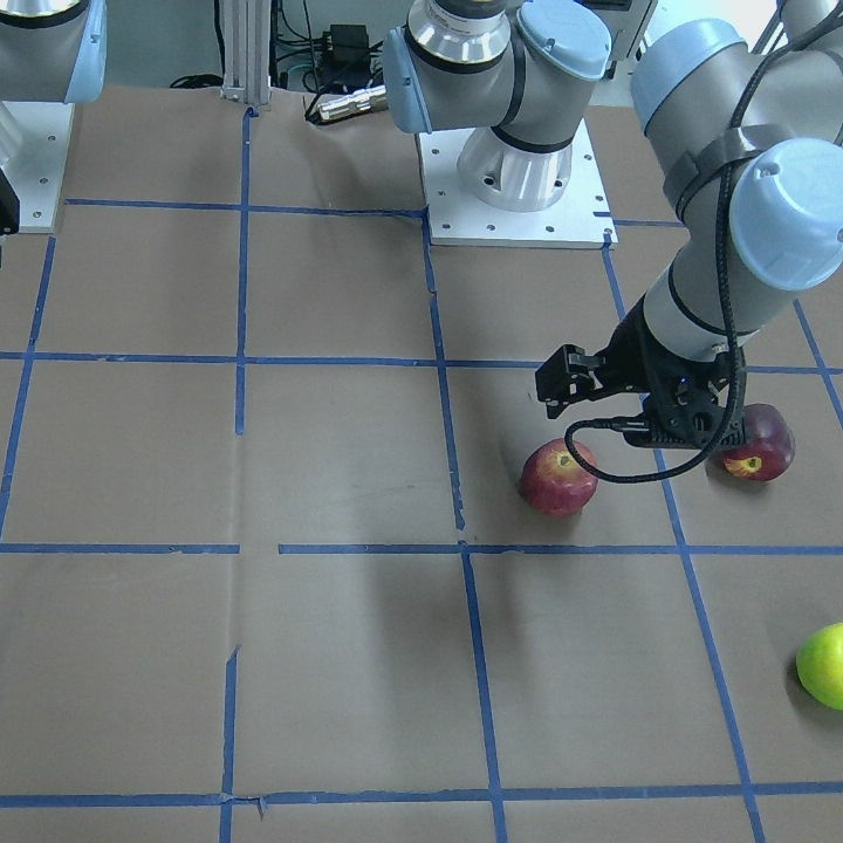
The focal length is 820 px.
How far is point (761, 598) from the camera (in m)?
0.856
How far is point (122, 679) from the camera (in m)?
0.782
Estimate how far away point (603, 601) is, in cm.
84.4
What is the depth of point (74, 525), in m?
0.858
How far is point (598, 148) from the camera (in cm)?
117.3
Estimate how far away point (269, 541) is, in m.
0.859
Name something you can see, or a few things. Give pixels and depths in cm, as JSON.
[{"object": "aluminium frame post", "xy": [246, 24], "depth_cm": 109.0}]
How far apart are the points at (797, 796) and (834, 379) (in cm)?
50.1
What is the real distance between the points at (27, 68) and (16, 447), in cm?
42.9
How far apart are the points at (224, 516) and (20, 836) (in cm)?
34.6
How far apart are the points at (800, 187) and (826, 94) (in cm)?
11.2
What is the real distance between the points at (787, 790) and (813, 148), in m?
0.601
